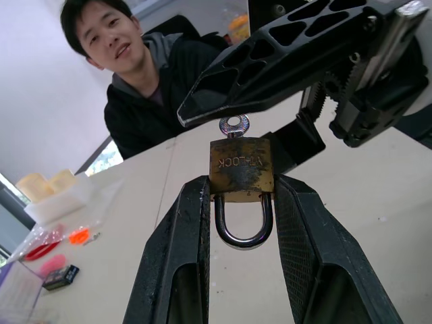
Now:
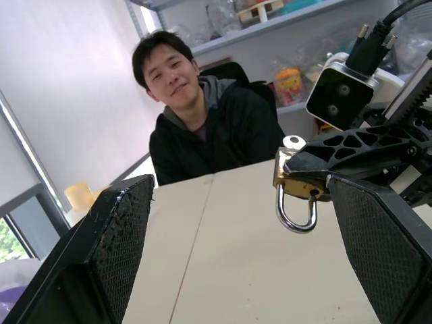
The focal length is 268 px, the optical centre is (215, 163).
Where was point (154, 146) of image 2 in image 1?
[110, 120]
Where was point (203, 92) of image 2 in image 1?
[150, 51]
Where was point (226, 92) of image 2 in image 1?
[174, 47]
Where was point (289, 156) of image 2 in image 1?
moved
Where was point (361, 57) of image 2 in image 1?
moved
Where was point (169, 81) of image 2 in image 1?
[108, 43]
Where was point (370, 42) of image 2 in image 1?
moved
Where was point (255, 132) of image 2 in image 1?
hidden
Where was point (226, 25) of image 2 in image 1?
out of view
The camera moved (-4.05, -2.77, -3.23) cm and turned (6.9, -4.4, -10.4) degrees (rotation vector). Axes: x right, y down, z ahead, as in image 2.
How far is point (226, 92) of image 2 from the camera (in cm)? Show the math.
Match in image 1: (174, 47)
Lens distortion: small
Without the rotation = (174, 47) rotated by (-6.9, 4.4, 10.4) degrees = (214, 81)
Shift in x = 214 - 226 = -12 px
Pixels from centre = 214 - 215 = -1 px
Depth = (focal length × move right - pixels from centre × move ahead) / shift = (268 × (-4.05) - (-1) × (-3.23)) / (-12) = (-1085.4 - 3.23) / (-12) = -1088.63 / (-12) = 90.7 cm
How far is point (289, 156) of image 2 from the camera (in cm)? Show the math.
Match in image 1: it moved, so can't triangulate
Estimated depth ≈ 12.6 cm
